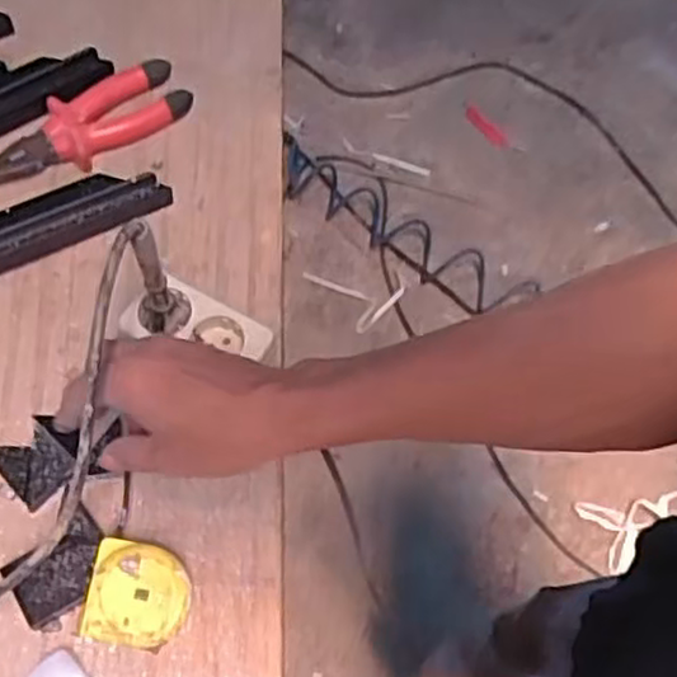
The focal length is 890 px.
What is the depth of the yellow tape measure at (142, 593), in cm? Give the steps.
Edges: (151, 542), (125, 647)
Physical span: about 7.0 cm
Span in pixels = sqrt((151 - 125)^2 + (647 - 542)^2) = 108 px
Depth = focal length * physical span / span in pixels = 890 * 7.0 / 108 = 57.7 cm
